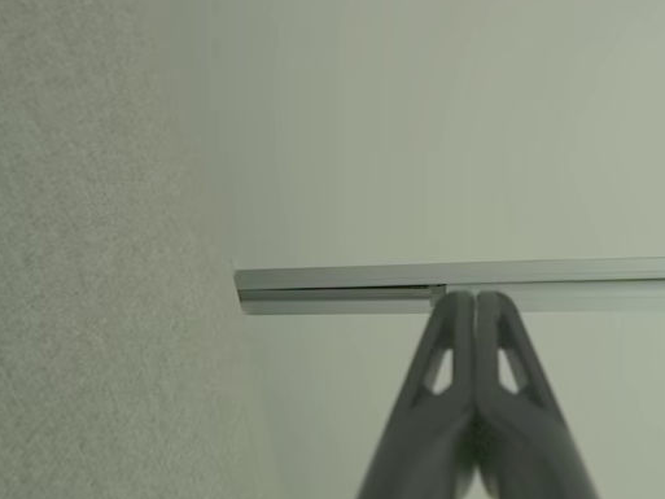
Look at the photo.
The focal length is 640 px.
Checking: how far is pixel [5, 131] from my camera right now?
0.245 m.
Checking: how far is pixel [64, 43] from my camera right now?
0.279 m.
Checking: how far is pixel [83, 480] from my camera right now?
0.271 m.
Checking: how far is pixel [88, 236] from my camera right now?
0.284 m.
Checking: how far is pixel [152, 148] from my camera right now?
0.340 m.
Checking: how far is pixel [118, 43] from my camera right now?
0.317 m.
